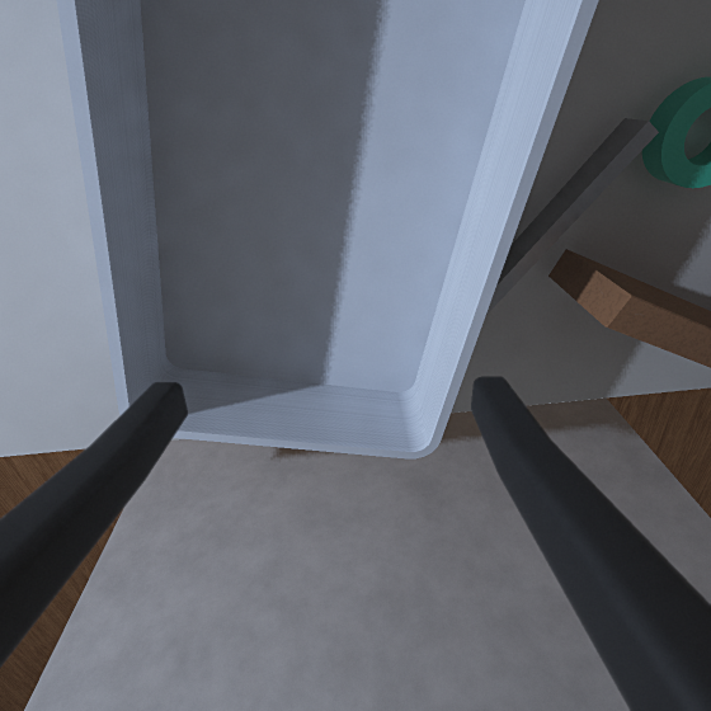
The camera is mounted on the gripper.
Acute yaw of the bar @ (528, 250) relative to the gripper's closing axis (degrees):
53
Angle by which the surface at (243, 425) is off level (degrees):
90
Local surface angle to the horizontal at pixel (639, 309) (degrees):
1
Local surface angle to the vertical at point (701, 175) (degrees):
90
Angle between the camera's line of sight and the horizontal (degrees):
58
